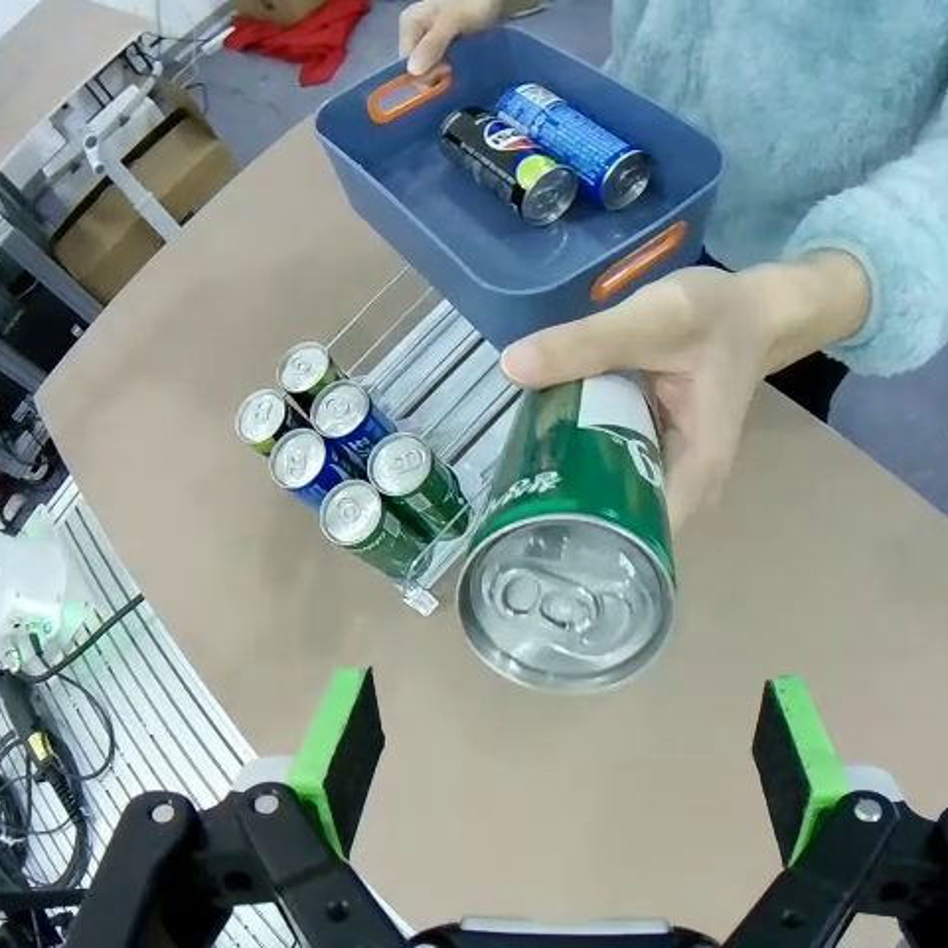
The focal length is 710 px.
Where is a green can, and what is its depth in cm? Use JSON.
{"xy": [409, 474], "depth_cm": 52.8}
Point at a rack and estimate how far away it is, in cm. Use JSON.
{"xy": [431, 374], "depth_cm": 71.3}
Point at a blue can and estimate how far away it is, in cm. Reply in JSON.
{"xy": [611, 168], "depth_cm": 46.4}
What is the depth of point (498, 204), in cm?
50.9
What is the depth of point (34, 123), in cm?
116.4
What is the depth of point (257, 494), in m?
0.706
